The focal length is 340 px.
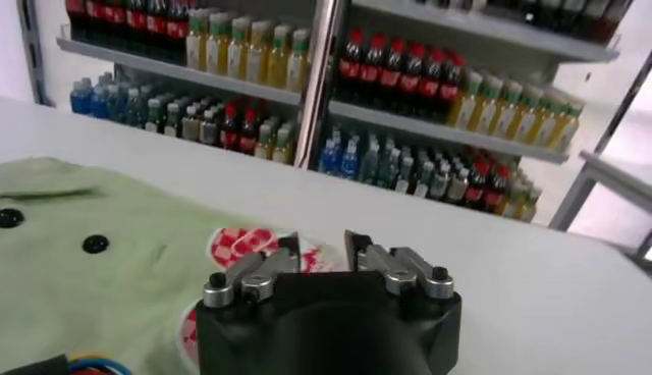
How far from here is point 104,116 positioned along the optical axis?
1286 millimetres

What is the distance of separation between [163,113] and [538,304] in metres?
1.346

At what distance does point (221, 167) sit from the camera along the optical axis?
1.295ft

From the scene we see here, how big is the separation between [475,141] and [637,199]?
476 millimetres

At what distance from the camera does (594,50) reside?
1.082 metres

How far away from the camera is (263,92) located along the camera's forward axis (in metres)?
1.182

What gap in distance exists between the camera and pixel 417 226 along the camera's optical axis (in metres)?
0.373

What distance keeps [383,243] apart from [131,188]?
0.807 ft

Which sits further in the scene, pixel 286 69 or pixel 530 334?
pixel 286 69

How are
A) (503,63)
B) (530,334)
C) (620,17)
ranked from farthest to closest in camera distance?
1. (503,63)
2. (620,17)
3. (530,334)

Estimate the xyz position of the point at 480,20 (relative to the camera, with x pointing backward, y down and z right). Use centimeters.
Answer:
(-105.5, -53.7, 47.4)

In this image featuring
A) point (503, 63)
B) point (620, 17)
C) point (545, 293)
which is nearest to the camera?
point (545, 293)

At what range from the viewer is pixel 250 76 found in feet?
3.914

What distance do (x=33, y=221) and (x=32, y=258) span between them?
47mm

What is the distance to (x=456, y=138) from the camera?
118.9 centimetres

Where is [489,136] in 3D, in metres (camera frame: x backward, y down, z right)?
(-1.203, -0.198, 0.571)

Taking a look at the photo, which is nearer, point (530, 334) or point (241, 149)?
point (530, 334)

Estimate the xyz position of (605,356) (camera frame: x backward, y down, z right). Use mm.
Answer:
(-256, 126, 211)

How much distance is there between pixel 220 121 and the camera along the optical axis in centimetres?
128.0

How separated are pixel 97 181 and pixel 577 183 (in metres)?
1.251

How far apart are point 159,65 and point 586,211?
229.6cm

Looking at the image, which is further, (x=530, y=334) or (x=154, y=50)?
(x=154, y=50)

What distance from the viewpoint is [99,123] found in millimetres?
428
